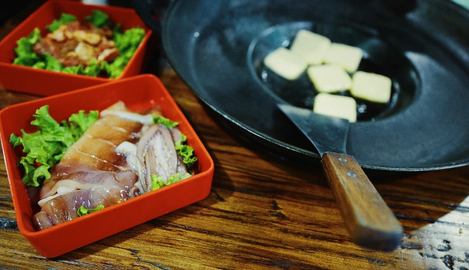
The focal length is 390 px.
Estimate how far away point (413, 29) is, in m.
0.46
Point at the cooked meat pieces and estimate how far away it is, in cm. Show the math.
Position in the image: (78, 44)
Edges: (35, 44), (115, 45)
Size in the image = √((115 − 35)² + (45 − 44)²) = 80 px
Actual size ≈ 8.0 cm
Distance from the camera = focal length × actual size / size in the image = 390 × 8.0 / 80 = 39.0 cm
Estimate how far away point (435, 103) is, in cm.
37.2
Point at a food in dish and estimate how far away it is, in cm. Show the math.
Position in the image: (102, 160)
Edges: (23, 178), (185, 140)
Size in the image = √((185 − 23)² + (178 − 140)²) = 166 px
Actual size ≈ 12.1 cm
Distance from the camera = focal length × actual size / size in the image = 390 × 12.1 / 166 = 28.4 cm
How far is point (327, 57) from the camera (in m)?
0.42
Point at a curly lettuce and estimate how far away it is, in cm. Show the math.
Position in the image: (94, 67)
Edges: (16, 53), (140, 42)
Size in the image = √((140 − 16)² + (53 − 42)²) = 124 px
Actual size ≈ 12.0 cm
Distance from the camera = focal length × actual size / size in the image = 390 × 12.0 / 124 = 37.7 cm
